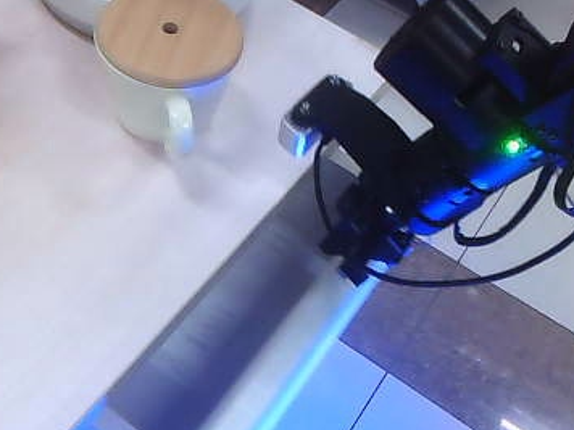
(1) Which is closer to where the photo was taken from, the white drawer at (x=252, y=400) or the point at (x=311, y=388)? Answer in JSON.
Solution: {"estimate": "white drawer at (x=252, y=400)"}
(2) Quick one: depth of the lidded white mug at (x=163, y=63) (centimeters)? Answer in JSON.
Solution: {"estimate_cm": 49.8}
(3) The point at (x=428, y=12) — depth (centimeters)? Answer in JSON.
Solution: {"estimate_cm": 40.6}
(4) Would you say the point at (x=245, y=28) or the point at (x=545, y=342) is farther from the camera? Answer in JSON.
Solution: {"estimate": "point at (x=545, y=342)"}
